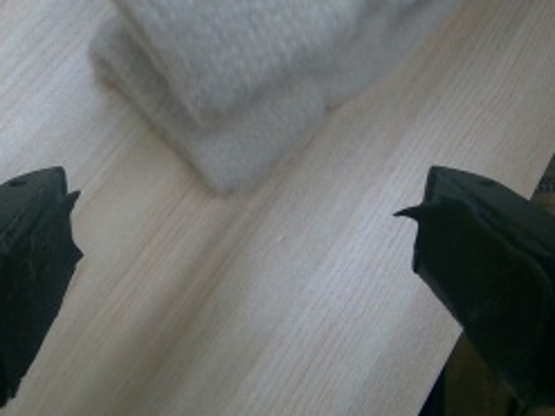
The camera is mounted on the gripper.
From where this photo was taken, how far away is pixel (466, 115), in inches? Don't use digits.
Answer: eight inches
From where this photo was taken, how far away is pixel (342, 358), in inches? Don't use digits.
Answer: seven inches
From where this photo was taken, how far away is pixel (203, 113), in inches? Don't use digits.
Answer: six inches
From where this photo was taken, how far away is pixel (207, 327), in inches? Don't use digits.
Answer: six inches
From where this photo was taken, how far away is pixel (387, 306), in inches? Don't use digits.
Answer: seven inches
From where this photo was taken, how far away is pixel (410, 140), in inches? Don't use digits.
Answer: eight inches
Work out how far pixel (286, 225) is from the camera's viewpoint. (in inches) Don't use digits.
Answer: seven inches
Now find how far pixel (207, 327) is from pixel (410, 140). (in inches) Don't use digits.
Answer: four inches
